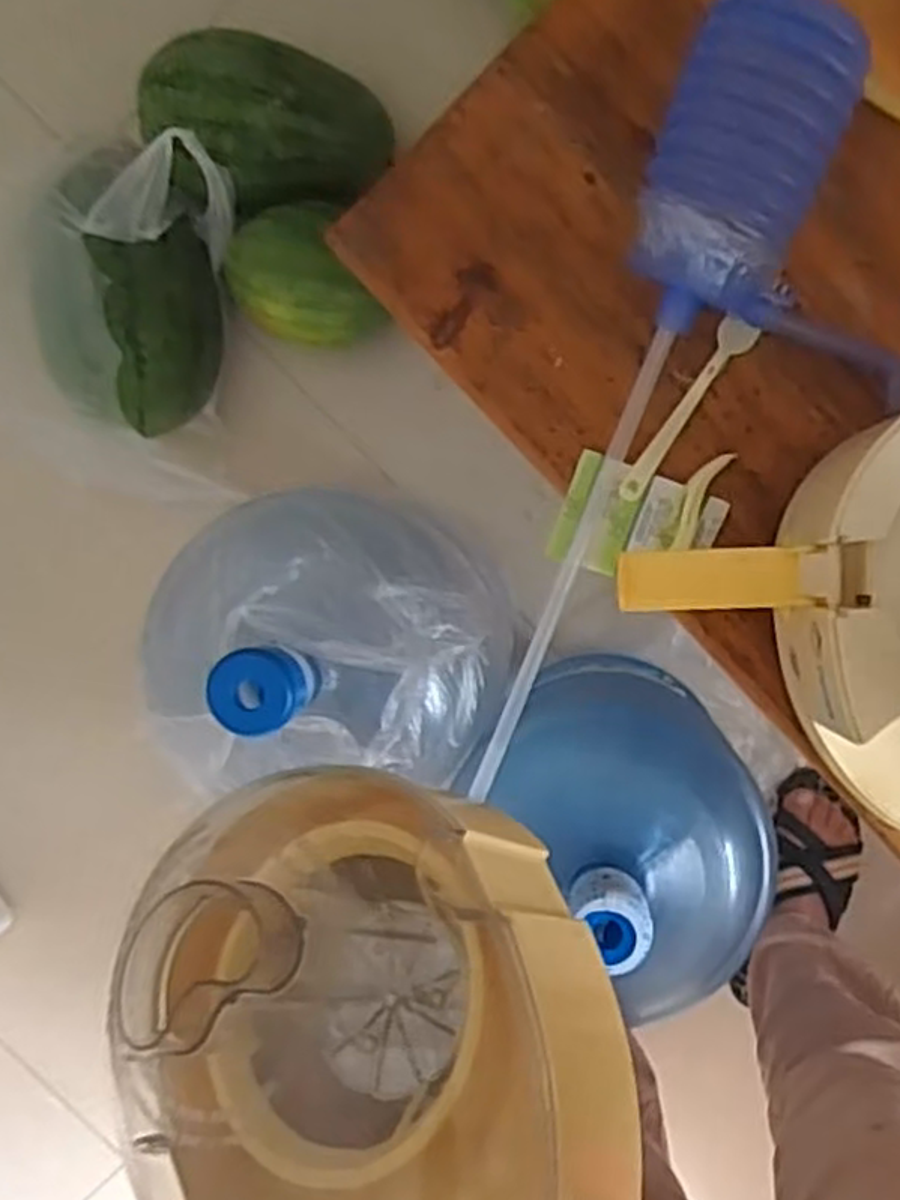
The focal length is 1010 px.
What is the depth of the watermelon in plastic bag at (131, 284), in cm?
96.0
